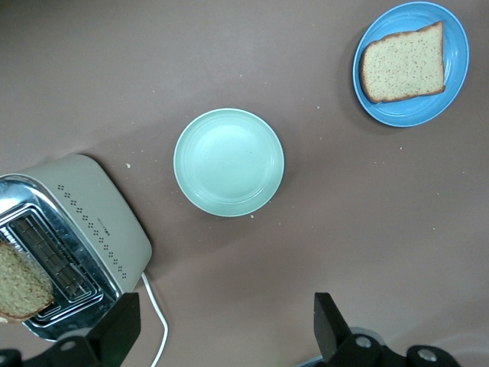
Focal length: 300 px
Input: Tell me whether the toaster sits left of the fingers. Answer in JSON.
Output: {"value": true}
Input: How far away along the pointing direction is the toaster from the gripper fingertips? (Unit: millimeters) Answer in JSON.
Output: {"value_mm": 228}
